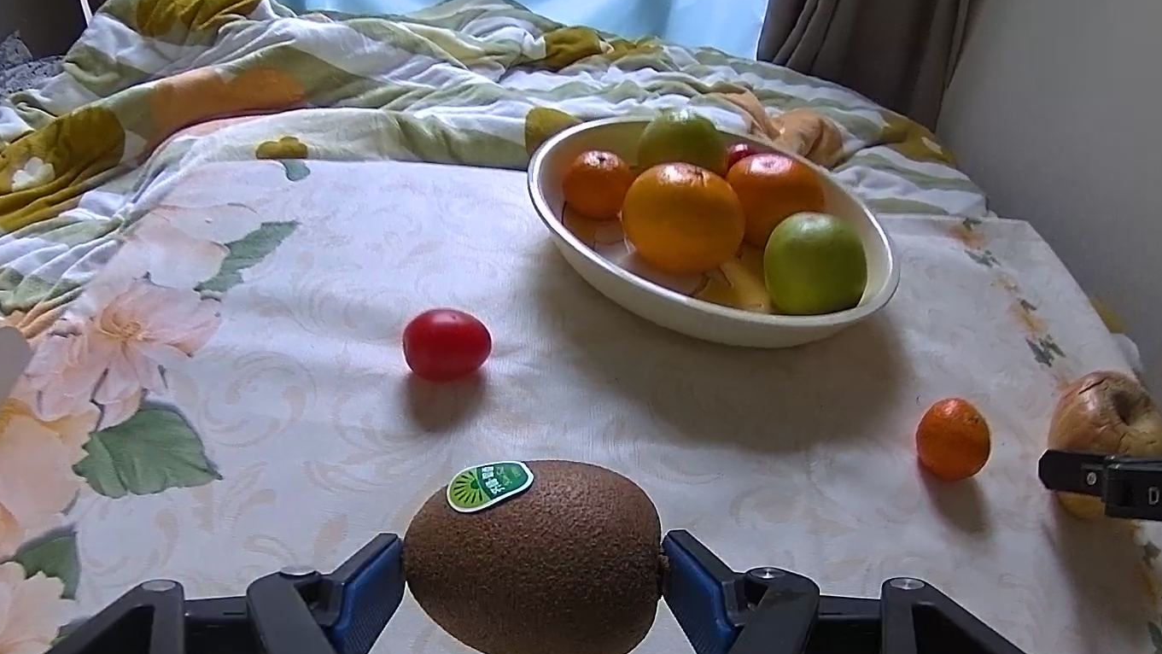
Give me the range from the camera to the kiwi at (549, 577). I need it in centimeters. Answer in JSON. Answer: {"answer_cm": 11.8}
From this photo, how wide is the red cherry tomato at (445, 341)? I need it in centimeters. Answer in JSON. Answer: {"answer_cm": 3.4}
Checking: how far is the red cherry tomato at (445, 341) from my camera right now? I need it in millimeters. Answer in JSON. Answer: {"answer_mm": 236}
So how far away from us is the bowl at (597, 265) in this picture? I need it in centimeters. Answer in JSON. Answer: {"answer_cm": 25.4}
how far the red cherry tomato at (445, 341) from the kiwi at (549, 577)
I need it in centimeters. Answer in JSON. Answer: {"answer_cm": 13.6}
